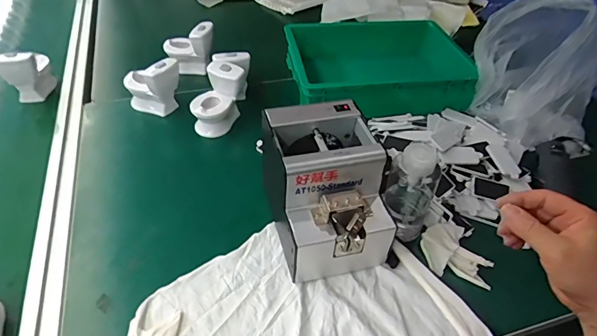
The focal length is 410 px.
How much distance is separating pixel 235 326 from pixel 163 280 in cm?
11.8

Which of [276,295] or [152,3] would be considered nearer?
[276,295]

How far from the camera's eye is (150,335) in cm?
44.8

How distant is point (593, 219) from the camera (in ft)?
1.227

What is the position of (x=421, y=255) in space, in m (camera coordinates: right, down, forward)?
(0.161, 0.115, 0.541)

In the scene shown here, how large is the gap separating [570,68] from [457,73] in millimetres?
197

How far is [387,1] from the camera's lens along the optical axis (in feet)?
3.419

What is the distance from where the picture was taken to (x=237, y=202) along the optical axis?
0.619 m

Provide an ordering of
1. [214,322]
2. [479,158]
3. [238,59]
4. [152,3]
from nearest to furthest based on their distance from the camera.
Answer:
1. [214,322]
2. [479,158]
3. [238,59]
4. [152,3]

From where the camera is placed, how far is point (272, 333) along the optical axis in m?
0.466

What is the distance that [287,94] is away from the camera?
0.839 m

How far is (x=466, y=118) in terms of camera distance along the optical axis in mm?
755

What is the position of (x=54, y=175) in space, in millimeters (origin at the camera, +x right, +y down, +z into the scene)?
(-368, 11, 621)

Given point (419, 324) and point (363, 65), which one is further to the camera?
point (363, 65)

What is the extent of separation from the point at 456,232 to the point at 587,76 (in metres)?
0.402

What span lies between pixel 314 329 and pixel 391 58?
0.646 metres

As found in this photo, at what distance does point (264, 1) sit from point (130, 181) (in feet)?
2.173

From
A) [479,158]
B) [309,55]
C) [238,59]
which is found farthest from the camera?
[309,55]

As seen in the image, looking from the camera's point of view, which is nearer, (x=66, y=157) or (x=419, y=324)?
(x=419, y=324)

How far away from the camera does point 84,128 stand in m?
0.700

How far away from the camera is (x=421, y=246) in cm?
55.1

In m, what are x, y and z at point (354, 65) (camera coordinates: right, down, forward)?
(0.125, -0.228, 0.917)

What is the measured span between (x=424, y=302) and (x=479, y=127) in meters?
0.356
